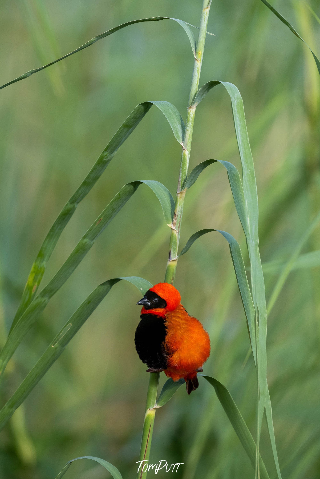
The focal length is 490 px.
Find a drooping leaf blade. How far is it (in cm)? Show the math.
Pixel: (250, 244)
Edge pixels: (230, 83), (279, 477)
Span in the image = sqrt((279 - 230)^2 + (477 - 83)^2) = 397 px
True span ≈ 30.9 cm
Distance = focal length * true span / span in the image = 490 * 30.9 / 397 = 38.1 cm
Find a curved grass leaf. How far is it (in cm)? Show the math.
Pixel: (84, 191)
Edge pixels: (9, 331), (157, 101)
Span in the image = sqrt((157 - 9)^2 + (331 - 101)^2) = 274 px
True span ≈ 25.8 cm
Distance = focal length * true span / span in the image = 490 * 25.8 / 274 = 46.1 cm
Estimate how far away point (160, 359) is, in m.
0.422
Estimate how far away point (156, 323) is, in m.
0.427
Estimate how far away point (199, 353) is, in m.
0.427
